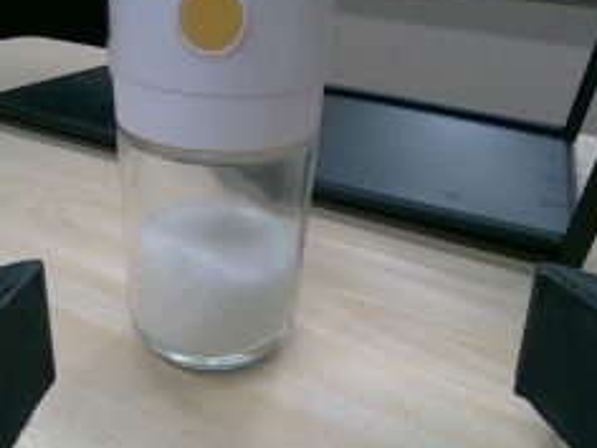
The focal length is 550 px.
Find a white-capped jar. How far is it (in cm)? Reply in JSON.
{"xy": [218, 6], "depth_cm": 12.1}
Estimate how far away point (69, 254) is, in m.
0.25
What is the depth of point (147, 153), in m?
0.15
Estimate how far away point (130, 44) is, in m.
0.14
